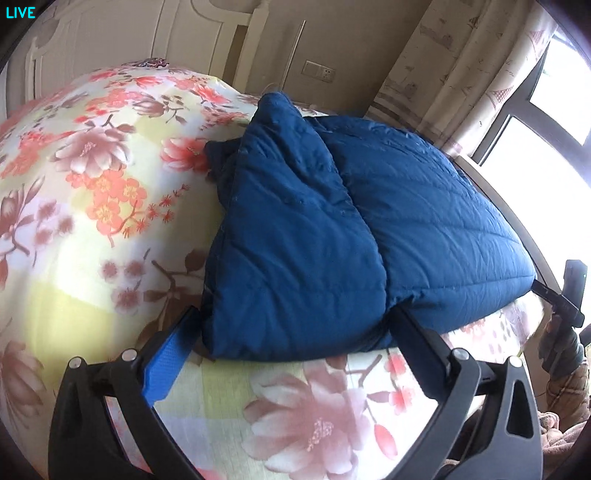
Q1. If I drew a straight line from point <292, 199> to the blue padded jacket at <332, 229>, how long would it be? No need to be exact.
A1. 0.03 m

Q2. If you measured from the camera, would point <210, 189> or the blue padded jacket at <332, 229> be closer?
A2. the blue padded jacket at <332, 229>

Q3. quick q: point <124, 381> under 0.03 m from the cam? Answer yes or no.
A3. no

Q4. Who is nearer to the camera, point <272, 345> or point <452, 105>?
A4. point <272, 345>

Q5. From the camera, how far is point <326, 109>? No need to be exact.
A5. 1.10 m

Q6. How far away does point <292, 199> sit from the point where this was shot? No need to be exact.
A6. 0.12 m

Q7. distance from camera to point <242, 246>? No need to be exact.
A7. 0.10 m

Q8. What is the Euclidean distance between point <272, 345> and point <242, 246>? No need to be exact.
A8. 0.05 m

